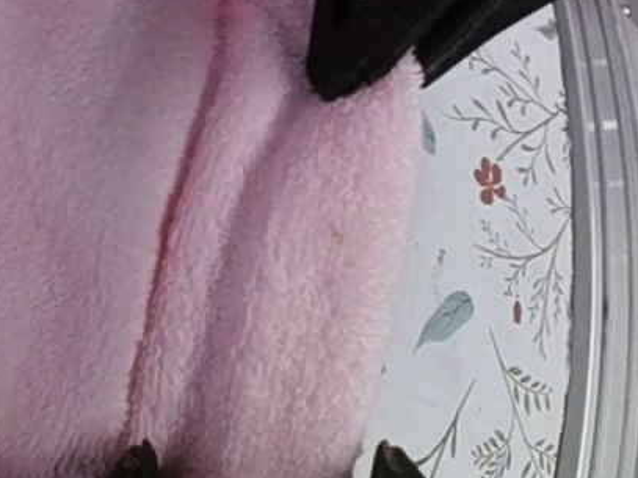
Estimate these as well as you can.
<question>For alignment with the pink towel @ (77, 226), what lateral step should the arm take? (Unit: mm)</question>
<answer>The TCP must translate sideways to align with the pink towel @ (77, 226), by 41 millimeters to the left.</answer>
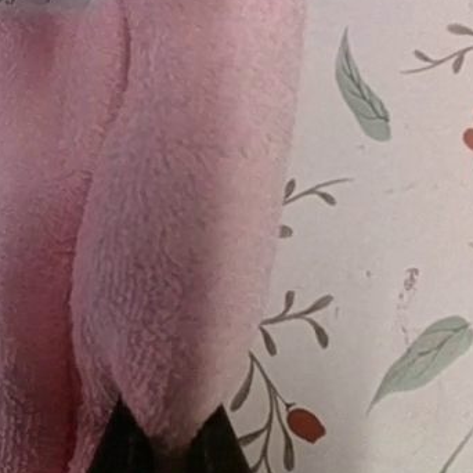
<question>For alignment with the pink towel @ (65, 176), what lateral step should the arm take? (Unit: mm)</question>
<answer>The TCP must translate sideways to align with the pink towel @ (65, 176), by 24 millimeters to the left.</answer>
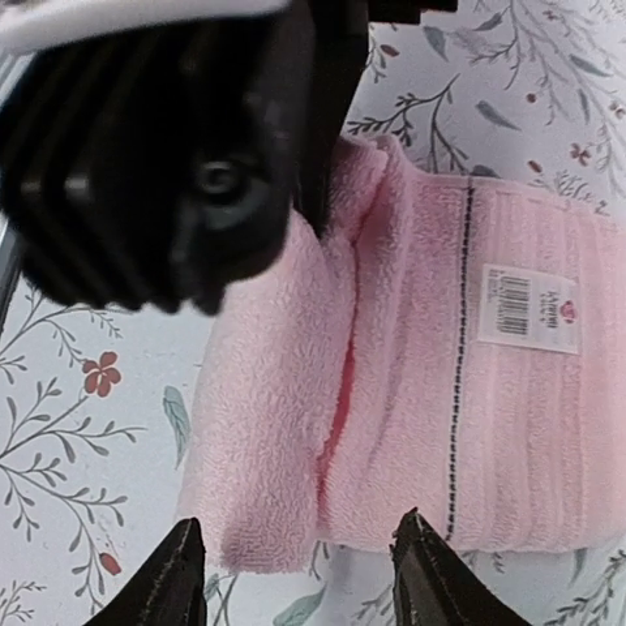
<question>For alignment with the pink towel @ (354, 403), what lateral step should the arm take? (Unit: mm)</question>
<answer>The TCP must translate sideways to align with the pink towel @ (354, 403), by 19 millimeters to the right.</answer>
